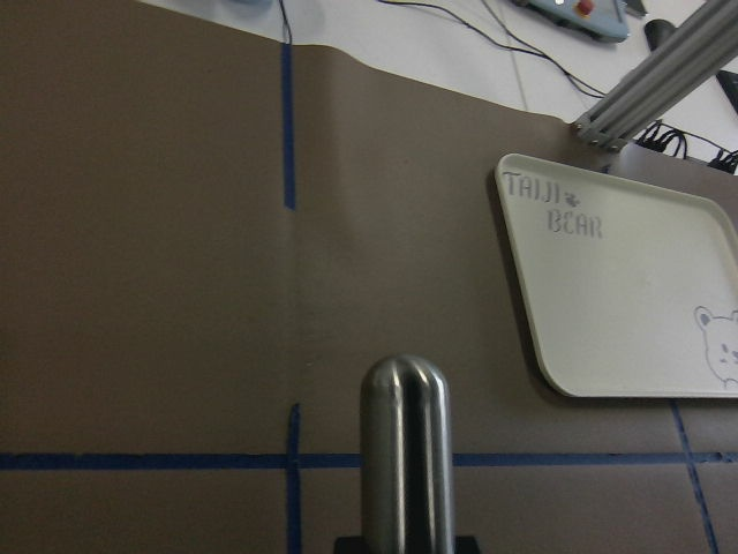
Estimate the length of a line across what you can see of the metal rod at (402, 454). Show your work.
True span ~ 2.3 cm
Edge pixels: (362, 455), (451, 454)
Span in the image = sqrt((451 - 362)**2 + (455 - 454)**2) = 89 px
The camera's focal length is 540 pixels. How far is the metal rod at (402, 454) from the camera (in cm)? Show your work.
Distance = focal length * true span / span in the image = 540 * 2.3 / 89 = 14.0 cm
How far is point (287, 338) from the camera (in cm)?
40.3
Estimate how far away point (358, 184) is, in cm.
48.9
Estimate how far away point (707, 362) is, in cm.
59.4
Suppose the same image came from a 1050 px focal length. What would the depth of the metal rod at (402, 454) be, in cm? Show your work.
Distance = focal length * true span / span in the image = 1050 * 2.3 / 89 = 27.1 cm
